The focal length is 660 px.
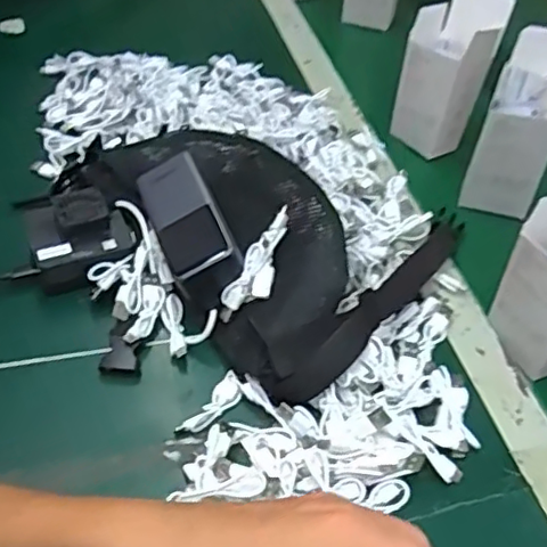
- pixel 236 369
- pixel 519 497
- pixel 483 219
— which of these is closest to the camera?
pixel 519 497

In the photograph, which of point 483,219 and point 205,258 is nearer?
point 205,258

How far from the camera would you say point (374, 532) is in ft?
0.960

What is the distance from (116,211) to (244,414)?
215mm

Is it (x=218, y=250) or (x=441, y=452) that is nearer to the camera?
(x=441, y=452)

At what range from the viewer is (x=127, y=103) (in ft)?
2.249

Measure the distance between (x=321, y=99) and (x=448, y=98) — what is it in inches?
5.13

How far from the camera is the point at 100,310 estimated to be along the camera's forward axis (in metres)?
0.517

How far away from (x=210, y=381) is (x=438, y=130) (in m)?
0.360

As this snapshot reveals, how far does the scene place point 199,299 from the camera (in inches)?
20.23

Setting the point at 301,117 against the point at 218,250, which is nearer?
the point at 218,250

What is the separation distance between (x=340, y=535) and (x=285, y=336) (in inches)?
7.36

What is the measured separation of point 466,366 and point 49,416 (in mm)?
311

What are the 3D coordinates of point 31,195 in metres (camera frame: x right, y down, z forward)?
(-0.224, -0.072, 0.610)

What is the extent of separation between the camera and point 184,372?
49.7cm

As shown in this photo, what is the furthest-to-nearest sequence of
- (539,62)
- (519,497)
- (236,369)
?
(539,62), (236,369), (519,497)

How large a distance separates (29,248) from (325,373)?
26.2cm

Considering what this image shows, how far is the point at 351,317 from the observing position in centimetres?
46.6

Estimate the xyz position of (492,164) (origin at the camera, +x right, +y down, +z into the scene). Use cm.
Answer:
(19.7, -9.6, 62.7)

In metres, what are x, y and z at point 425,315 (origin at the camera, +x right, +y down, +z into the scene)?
(0.120, 0.034, 0.533)

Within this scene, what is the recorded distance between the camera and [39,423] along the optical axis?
0.447m

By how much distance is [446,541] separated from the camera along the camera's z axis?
1.350 feet

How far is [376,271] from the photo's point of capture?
22.06 inches
